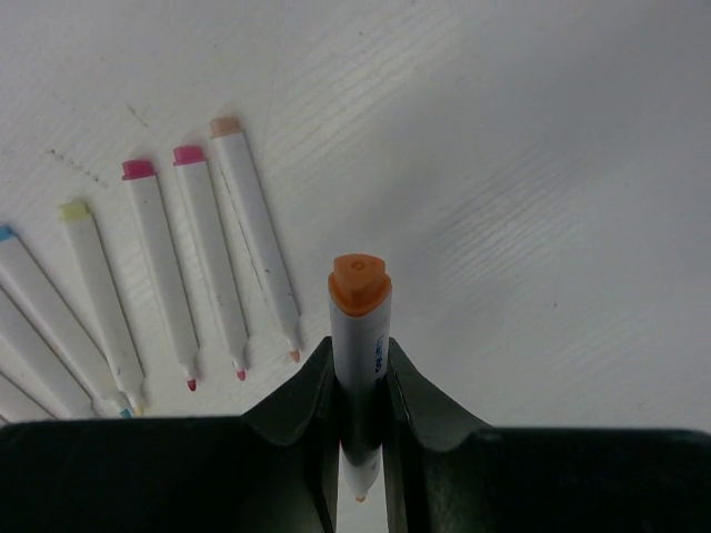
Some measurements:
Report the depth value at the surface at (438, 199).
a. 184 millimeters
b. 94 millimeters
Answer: a. 184 millimeters
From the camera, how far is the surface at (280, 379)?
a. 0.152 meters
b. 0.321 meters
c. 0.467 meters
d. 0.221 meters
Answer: d. 0.221 meters
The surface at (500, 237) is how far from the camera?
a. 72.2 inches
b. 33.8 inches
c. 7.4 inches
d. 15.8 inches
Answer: c. 7.4 inches
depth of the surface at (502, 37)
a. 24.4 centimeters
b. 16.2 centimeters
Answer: b. 16.2 centimeters
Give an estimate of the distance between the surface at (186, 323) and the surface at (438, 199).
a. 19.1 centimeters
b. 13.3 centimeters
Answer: b. 13.3 centimeters
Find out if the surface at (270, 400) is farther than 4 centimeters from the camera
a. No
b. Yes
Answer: b. Yes
